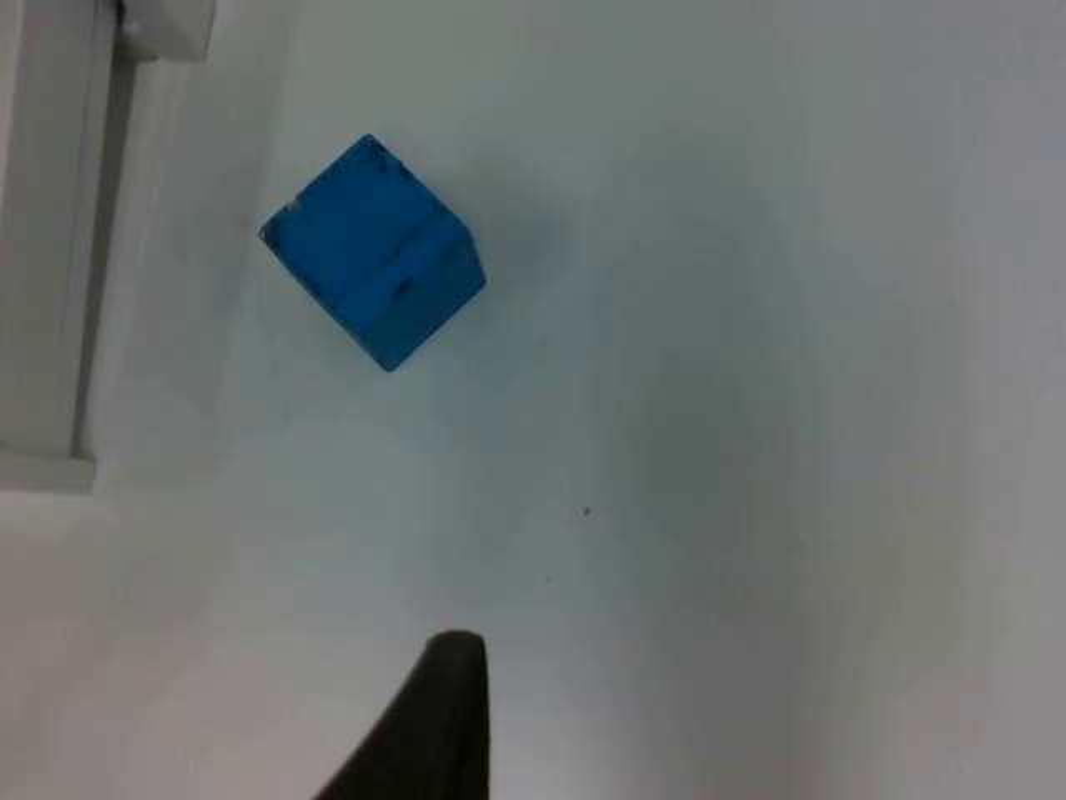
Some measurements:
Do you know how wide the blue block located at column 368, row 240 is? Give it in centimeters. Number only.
6

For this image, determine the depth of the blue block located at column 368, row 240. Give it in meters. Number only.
0.32

